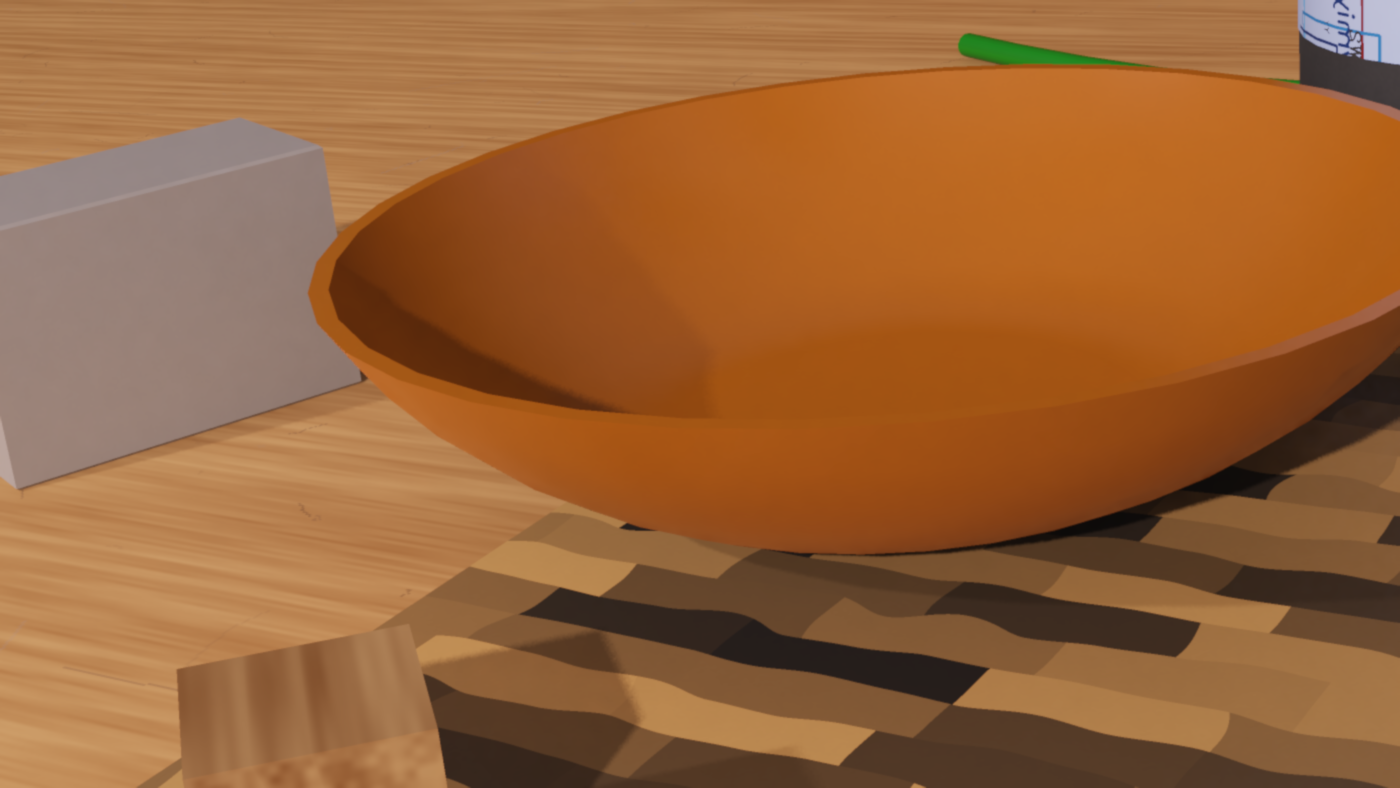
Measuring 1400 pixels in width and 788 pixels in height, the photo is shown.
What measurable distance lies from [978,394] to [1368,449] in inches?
2.34

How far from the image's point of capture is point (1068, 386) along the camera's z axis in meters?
0.369

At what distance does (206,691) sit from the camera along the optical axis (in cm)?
25.4

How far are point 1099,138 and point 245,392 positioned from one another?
153 mm

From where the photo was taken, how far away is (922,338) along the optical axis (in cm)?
39.6

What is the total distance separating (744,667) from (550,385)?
8.9 cm

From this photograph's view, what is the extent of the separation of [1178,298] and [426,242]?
12.2 cm

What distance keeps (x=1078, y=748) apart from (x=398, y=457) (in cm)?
14.6

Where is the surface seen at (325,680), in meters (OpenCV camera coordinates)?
(-0.040, 0.030, 0.254)

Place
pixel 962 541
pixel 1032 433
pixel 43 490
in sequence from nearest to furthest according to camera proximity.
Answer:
1. pixel 1032 433
2. pixel 962 541
3. pixel 43 490

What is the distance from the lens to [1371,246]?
359mm

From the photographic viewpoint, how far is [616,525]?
347 millimetres

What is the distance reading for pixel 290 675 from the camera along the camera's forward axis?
256 millimetres

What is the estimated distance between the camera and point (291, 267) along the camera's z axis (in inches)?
15.92

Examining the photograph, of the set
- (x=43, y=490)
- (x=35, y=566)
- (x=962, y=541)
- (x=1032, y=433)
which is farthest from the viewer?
(x=43, y=490)

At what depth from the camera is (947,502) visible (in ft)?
0.947

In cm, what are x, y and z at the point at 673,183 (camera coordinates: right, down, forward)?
(-0.5, -3.7, 42.1)

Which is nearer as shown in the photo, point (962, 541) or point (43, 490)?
point (962, 541)

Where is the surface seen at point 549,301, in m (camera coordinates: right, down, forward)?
(-0.025, -0.015, 0.396)

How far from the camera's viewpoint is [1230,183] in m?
0.396

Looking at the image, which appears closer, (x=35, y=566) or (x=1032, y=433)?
(x=1032, y=433)

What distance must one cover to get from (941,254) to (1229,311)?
5.7 centimetres

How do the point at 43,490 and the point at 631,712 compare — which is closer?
the point at 631,712
